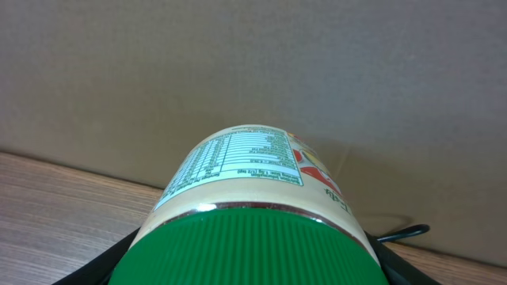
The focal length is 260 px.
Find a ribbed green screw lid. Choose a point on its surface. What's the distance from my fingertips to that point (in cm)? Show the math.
Where the fingertips would meet: at (250, 236), depth ≈ 9.5 cm
Ribbed green screw lid: at (242, 245), depth ≈ 5.3 cm
Ahead = object depth − fingertip depth = 5.3 − 9.5 = -4.2 cm
Right of the fingertips ≈ -0.2 cm
Down from the fingertips ≈ -1.3 cm
Straight-line distance = √(ahead² + right² + down²) = √((-4.2)² + (-0.2)² + (-1.3)²) = 4.4 cm
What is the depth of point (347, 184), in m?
0.226
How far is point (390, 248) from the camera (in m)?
0.273
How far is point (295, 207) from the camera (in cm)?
6.3
